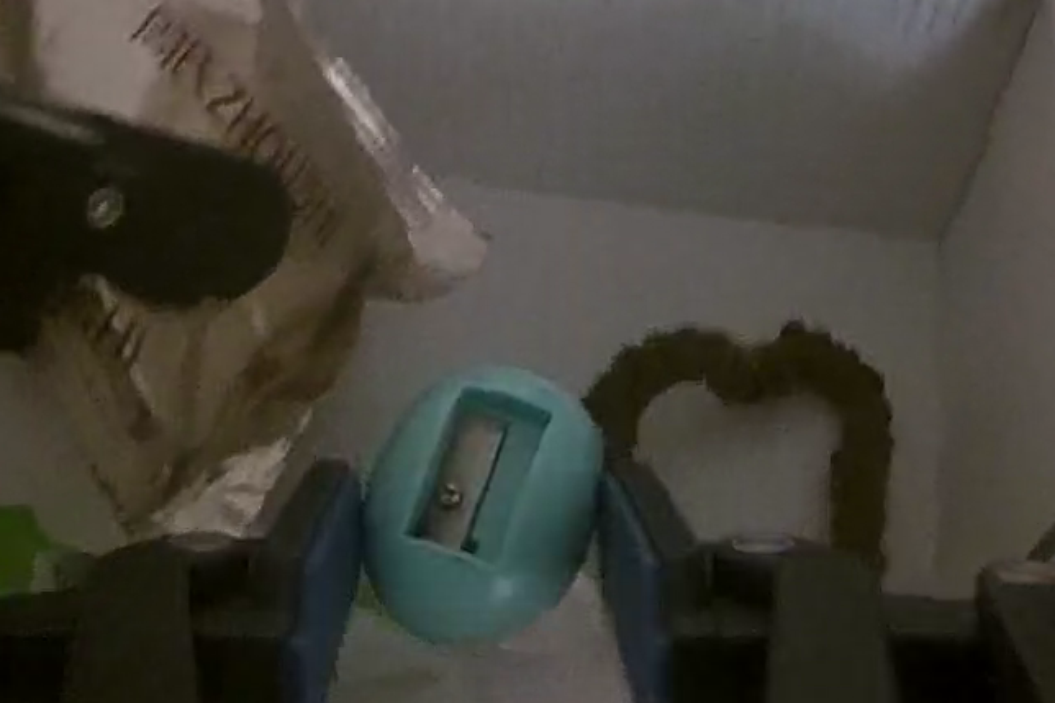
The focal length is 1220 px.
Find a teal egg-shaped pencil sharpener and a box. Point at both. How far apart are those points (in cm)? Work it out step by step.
Teal egg-shaped pencil sharpener: pixel (482, 507), depth ≈ 12.9 cm
Box: pixel (679, 7), depth ≈ 23.1 cm
Difference in the image plane ≈ 8.0 cm
Depth difference = 23.1 − 12.9 = 10.2 cm
Distance = √(difference in the image plane² + depth difference²) = √(8.0² + 10.2²) = 13.0 cm
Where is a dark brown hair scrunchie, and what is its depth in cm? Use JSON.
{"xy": [757, 382], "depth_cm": 23.4}
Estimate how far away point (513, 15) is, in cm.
24.1
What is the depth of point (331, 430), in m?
0.243
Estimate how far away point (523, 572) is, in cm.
12.5
